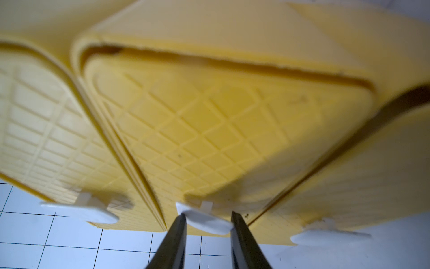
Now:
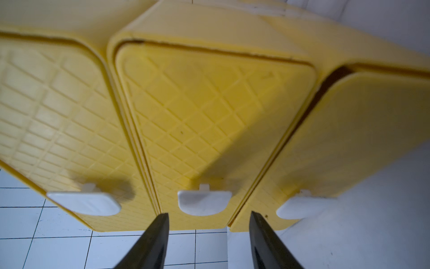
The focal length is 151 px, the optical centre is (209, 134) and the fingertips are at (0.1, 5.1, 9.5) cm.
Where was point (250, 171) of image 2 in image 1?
[261, 197]
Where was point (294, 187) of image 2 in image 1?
[315, 215]
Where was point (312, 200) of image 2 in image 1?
[338, 234]
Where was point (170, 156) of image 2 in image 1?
[168, 175]
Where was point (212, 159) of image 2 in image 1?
[216, 182]
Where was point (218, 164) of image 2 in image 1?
[223, 188]
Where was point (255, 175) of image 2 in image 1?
[268, 201]
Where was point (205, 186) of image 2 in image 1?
[208, 204]
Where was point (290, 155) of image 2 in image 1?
[316, 186]
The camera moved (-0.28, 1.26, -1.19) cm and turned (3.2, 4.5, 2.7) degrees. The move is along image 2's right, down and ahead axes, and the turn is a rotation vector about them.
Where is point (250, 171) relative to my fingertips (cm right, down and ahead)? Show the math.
Same point in image 1: (261, 197)
Lens distortion: small
Without the rotation = (261, 197) rotated by (-3.2, -4.5, -2.7) degrees = (252, 203)
Disparity in y = 203 - 171 = 32 px
Pixels from centre = 203 - 134 = 69 px
Depth = (focal length * move down - pixels from centre * move ahead) / disparity = (151 * 1.26 - 69 * (-1.19)) / 32 = (190.26 - (-82.11)) / 32 = 272.37 / 32 = 8.5 cm
Right of the camera = (x - centre x) * depth / focal length = (250 - 209) * 8.5 / 151 = 2.3 cm
Down from the camera = (y - centre y) * depth / focal length = (171 - 134) * 8.5 / 151 = 2.1 cm
From the fingertips = (right, down, depth) - fingertips = (2.3, 2.1, 8.5) - (0.1, 5.1, 9.5) = (2.2, -3.0, -1.0) cm
Would the fingertips close on that exact spot? no
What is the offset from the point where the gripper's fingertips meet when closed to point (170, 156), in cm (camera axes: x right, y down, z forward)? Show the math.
Same point in image 1: (168, 175)
Lens distortion: small
Without the rotation = (168, 175) rotated by (-3.2, -4.5, -2.7) degrees = (156, 188)
Disparity in y = 188 - 156 = 32 px
Pixels from centre = 188 - 134 = 54 px
Depth = (focal length * move down - pixels from centre * move ahead) / disparity = (151 * 1.26 - 54 * (-1.19)) / 32 = (190.26 - (-64.26)) / 32 = 254.52 / 32 = 8.0 cm
Right of the camera = (x - centre x) * depth / focal length = (170 - 209) * 8.0 / 151 = -2.1 cm
Down from the camera = (y - centre y) * depth / focal length = (156 - 134) * 8.0 / 151 = 1.2 cm
From the fingertips = (right, down, depth) - fingertips = (-2.1, 1.2, 8.0) - (0.1, 5.1, 9.5) = (-2.2, -3.9, -1.5) cm
Would the fingertips close on that exact spot? no
